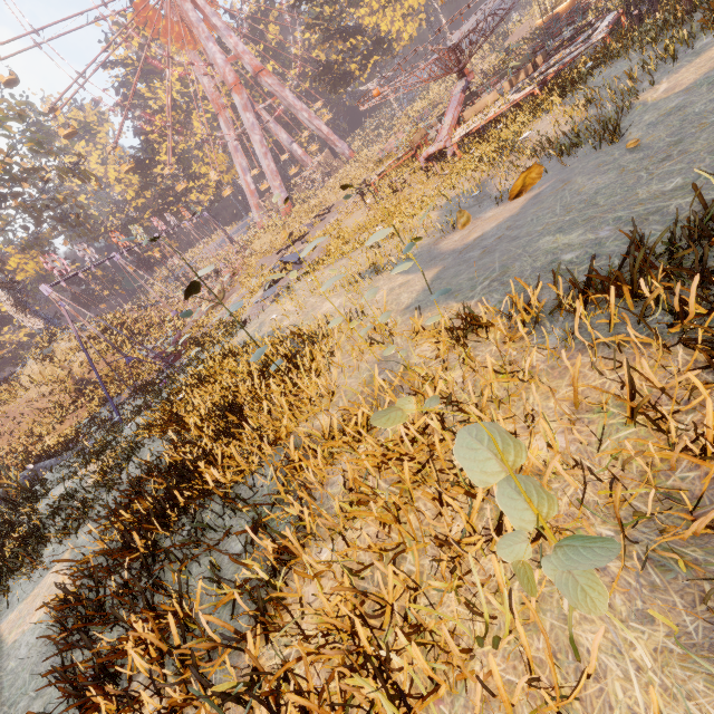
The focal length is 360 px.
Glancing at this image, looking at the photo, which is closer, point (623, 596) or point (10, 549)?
point (623, 596)

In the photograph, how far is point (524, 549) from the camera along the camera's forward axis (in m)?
1.13

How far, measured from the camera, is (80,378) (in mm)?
24234

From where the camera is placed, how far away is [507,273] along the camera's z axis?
4.71 m

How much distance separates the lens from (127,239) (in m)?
4.12

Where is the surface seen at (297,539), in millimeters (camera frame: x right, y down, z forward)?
(-521, 1592, 3115)

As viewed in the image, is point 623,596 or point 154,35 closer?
point 623,596

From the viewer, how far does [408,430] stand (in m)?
3.23

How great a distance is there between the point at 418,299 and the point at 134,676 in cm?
550

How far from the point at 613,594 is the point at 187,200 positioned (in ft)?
209

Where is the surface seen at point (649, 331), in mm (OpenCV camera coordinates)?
(2248, -193, 2740)

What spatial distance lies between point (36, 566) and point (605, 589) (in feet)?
27.0

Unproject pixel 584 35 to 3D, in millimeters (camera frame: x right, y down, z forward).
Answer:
(9027, -12798, 14195)

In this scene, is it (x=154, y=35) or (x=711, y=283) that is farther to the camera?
(x=154, y=35)

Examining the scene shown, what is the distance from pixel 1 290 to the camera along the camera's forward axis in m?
27.2

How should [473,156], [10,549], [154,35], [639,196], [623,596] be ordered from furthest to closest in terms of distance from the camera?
[154,35], [473,156], [10,549], [639,196], [623,596]

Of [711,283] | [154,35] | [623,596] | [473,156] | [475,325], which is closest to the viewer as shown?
[623,596]

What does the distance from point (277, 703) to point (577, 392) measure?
9.05ft

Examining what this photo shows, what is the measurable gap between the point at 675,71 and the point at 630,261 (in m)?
6.97

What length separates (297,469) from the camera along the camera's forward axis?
394 centimetres

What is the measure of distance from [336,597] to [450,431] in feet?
4.86

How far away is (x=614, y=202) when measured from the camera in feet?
14.9

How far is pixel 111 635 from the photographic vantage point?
390 cm
